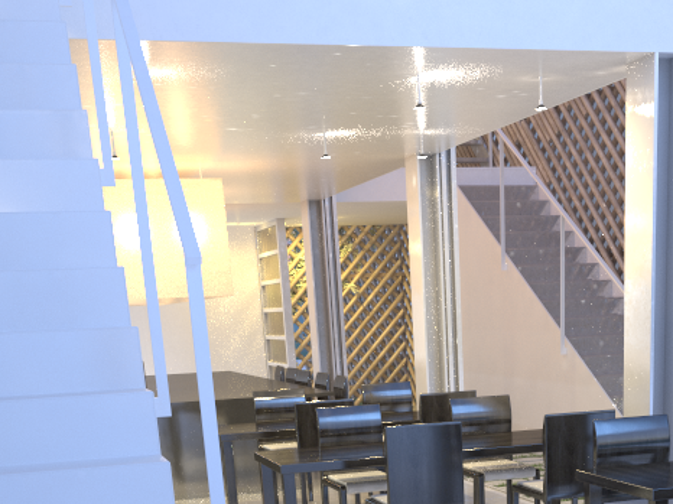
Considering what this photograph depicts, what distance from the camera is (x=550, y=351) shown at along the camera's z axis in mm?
6050

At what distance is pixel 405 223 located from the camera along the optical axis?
8.89 meters

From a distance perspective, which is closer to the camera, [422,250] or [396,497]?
[396,497]

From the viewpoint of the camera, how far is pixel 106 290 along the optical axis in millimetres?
2066

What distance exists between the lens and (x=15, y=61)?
2607 mm

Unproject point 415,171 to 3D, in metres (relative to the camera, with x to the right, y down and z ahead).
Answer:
(0.31, -0.28, 5.02)

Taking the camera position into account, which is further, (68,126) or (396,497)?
(396,497)

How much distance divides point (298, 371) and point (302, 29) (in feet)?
10.6

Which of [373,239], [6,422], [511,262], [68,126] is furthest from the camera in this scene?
[373,239]

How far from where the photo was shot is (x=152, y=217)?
491 cm

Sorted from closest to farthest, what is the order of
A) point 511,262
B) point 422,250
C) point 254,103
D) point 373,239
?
1. point 254,103
2. point 422,250
3. point 511,262
4. point 373,239

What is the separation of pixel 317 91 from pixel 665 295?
1075 millimetres

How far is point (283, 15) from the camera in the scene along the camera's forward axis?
297 centimetres

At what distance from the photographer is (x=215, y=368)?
8542mm

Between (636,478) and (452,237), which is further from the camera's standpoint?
(452,237)

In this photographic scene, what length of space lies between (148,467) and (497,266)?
4.97m

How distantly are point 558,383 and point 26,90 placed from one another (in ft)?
12.9

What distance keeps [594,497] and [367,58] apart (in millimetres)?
1177

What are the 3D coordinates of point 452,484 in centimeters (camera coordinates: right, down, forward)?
(27, 53, 290)

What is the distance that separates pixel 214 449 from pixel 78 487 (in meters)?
0.36

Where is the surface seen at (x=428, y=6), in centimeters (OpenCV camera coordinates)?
(21, -51, 306)

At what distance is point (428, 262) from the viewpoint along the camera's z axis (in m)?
5.06

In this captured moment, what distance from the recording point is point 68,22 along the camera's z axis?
2.86 meters
